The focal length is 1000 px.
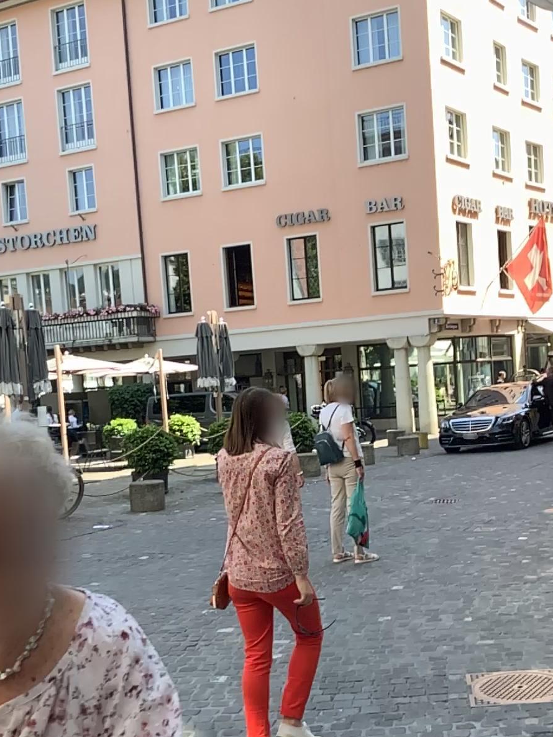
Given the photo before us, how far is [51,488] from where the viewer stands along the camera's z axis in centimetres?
134

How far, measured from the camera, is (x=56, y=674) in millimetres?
1316

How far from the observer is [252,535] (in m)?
4.14

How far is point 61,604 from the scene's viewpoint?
1.37m

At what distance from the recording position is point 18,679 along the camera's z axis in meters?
1.32

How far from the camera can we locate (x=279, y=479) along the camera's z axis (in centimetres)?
415

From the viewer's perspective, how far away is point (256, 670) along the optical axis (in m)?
4.21
